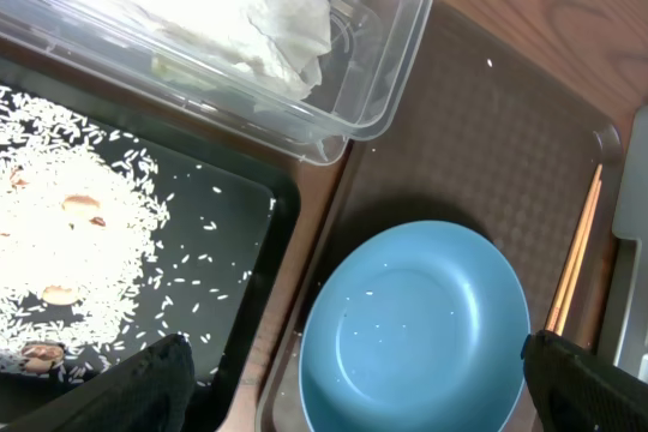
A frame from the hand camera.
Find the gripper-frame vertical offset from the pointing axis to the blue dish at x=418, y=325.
It's 16.2 cm down.
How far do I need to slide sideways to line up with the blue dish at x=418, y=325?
I'd say 5.5 cm to the right.
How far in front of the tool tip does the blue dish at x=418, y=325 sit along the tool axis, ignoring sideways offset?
19.2 cm.
